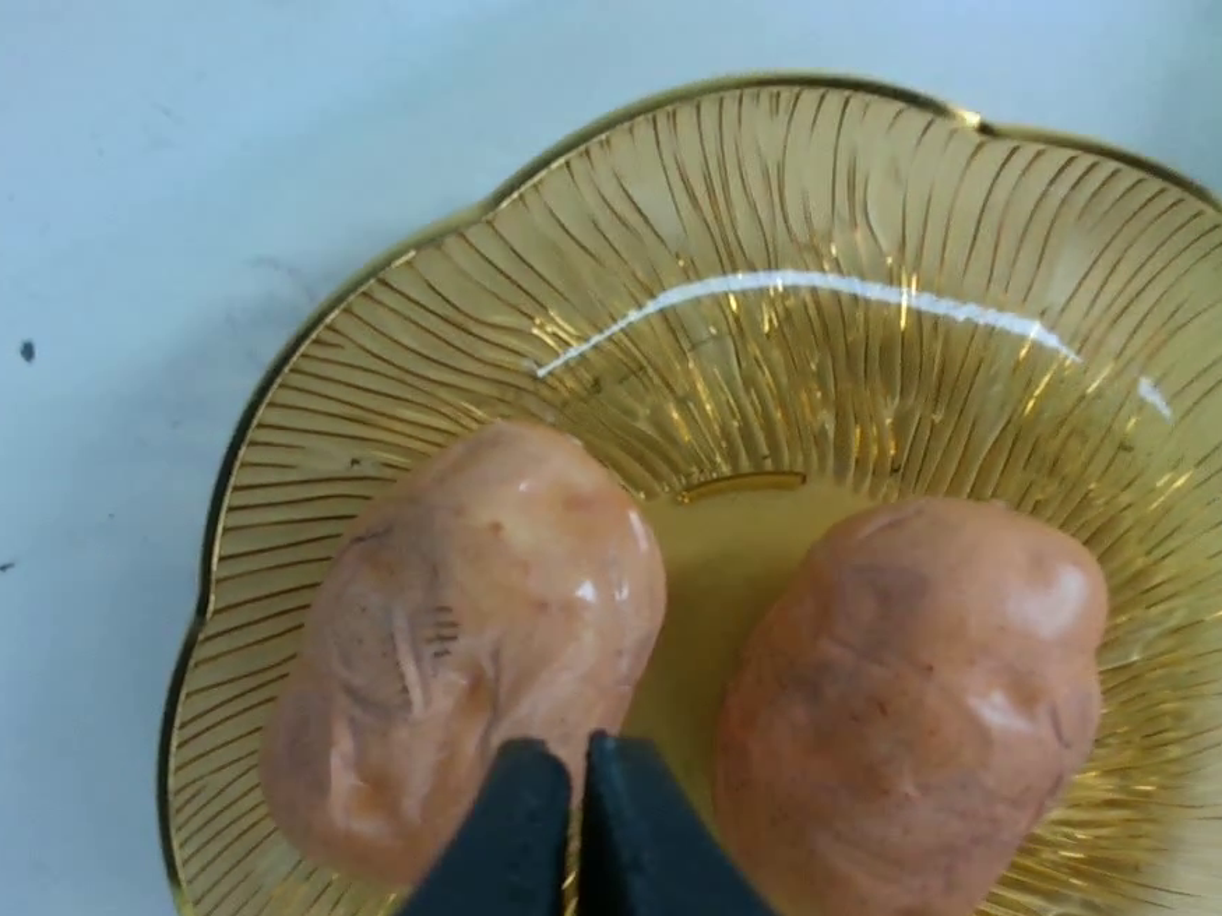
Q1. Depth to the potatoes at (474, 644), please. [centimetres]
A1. 19.9 cm

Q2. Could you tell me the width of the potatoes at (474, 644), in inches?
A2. 2.2 in

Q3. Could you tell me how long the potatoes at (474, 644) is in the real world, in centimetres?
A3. 8.4 cm

